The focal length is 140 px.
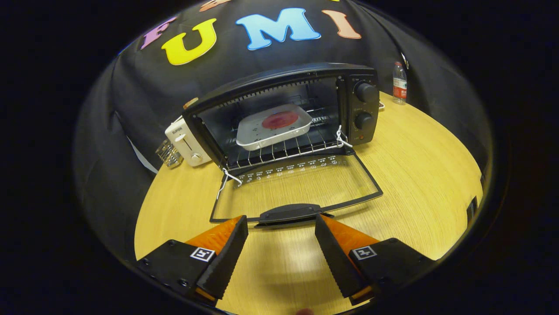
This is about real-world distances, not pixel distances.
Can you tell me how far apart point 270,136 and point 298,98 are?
0.25 m

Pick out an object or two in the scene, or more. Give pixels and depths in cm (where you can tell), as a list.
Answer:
- round light-wood table [415,175]
- black toaster oven [284,113]: 28.5 cm
- red label [399,92]

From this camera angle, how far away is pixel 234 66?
0.49 meters

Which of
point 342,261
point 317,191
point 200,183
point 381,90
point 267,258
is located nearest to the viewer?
point 342,261

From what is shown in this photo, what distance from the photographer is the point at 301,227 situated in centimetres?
19.0

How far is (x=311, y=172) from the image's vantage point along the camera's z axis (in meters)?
0.26

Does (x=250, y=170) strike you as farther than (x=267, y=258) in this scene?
Yes

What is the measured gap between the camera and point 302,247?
166 mm

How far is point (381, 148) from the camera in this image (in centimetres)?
24.6

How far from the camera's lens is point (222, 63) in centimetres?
46.1

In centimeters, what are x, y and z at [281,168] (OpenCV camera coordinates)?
(-0.4, 1.2, 28.2)

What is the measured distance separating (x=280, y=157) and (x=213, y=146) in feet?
0.42

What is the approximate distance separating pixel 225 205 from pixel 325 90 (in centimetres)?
32.8

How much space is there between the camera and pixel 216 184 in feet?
0.99

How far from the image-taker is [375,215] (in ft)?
0.55

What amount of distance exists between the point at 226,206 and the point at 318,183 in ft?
0.59

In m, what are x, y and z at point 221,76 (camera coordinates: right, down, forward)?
(-0.293, -0.468, 0.511)

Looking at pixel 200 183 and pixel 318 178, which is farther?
pixel 200 183
